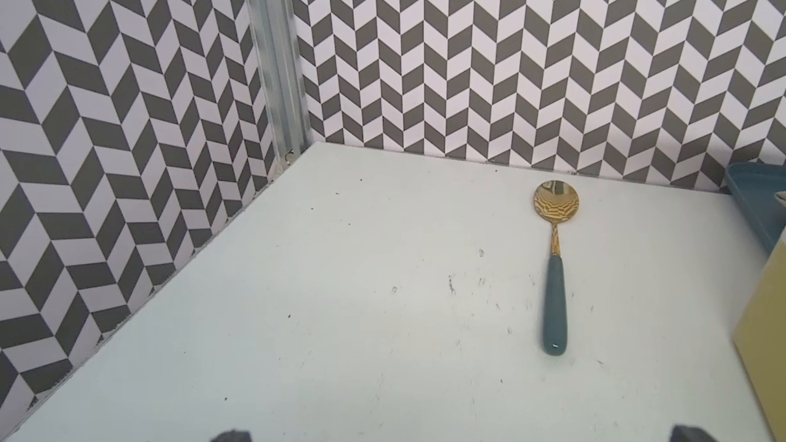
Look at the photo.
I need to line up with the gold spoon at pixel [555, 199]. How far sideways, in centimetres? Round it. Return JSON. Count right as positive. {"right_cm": 10}
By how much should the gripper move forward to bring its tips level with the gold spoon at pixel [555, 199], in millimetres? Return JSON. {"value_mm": 283}
